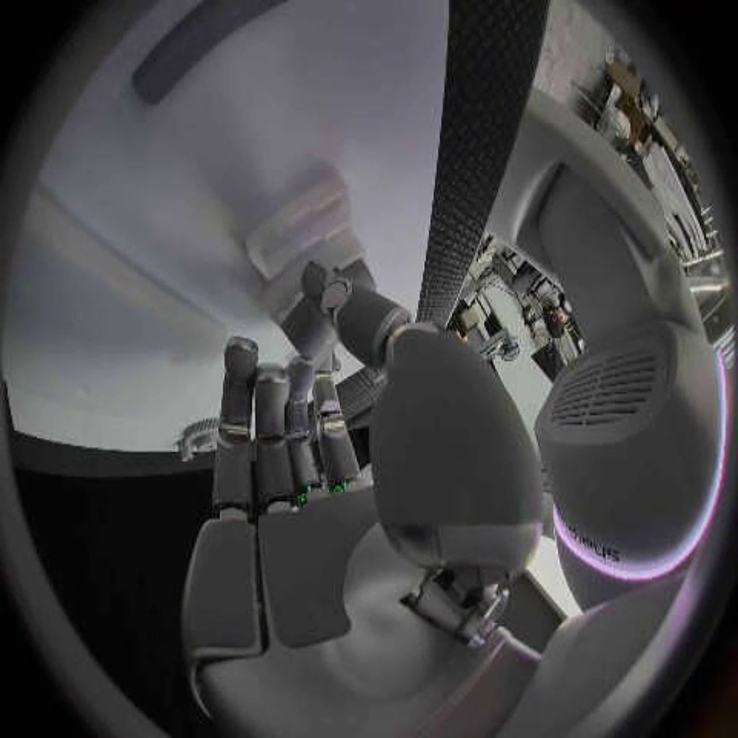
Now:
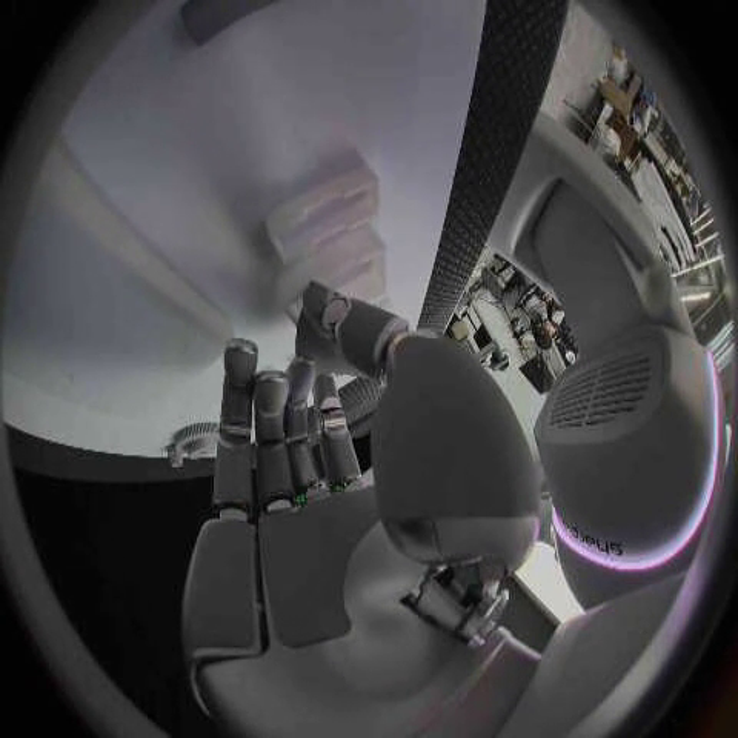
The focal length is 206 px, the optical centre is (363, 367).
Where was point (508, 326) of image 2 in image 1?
[519, 313]
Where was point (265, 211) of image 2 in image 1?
[245, 230]
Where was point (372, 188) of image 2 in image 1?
[344, 198]
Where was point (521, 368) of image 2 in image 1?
[534, 356]
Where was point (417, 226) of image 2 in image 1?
[402, 224]
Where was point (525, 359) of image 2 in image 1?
[536, 346]
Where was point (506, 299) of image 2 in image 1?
[517, 285]
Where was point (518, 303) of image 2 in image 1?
[530, 290]
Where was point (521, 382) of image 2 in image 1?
[533, 370]
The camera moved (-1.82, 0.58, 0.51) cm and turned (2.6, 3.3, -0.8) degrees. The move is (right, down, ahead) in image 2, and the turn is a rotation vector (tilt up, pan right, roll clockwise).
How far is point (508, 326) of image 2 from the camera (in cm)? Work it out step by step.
In image 1: (519, 313)
Lens distortion: too large to triangulate
Estimated depth: about 261.2 cm
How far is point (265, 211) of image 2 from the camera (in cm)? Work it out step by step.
In image 1: (245, 230)
Lens distortion: too large to triangulate
Estimated depth: about 7.9 cm
